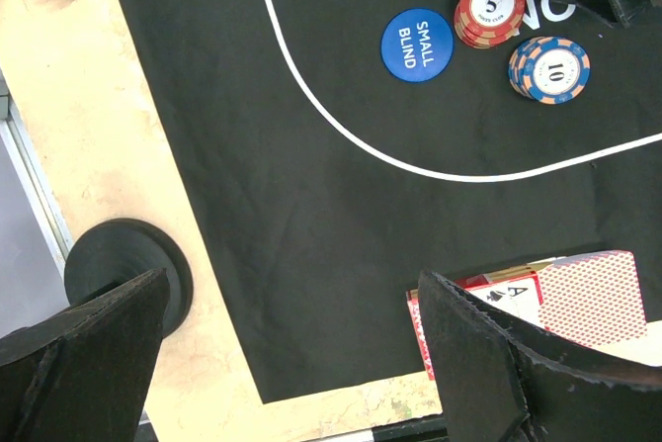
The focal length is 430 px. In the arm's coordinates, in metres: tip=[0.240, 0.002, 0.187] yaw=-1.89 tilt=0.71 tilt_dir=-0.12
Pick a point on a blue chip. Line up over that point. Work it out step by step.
Blue chip: at (418, 39)
Spot straight below the gripper: (342, 206)
Error right in the image ≈ 0.050 m
Error up in the image ≈ 0.119 m
Image right, in the arm's axes = (cos(yaw), sin(yaw)) = (cos(-1.89), sin(-1.89)) = (-0.314, -0.949)
Image up, in the arm's axes = (-sin(yaw), cos(yaw)) = (0.949, -0.314)
Move = error right * image right + error up * image up = 0.050 * (-0.314, -0.949) + 0.119 * (0.949, -0.314) = (0.097, -0.085) m
Target = tip + move = (0.240, 0.002) + (0.097, -0.085) = (0.337, -0.083) m
Distance to move = sqrt(0.097^2 + (-0.085)^2) = 0.129 m
Lined up to begin with (within 0.02 m)? 0.129 >= 0.02, so no
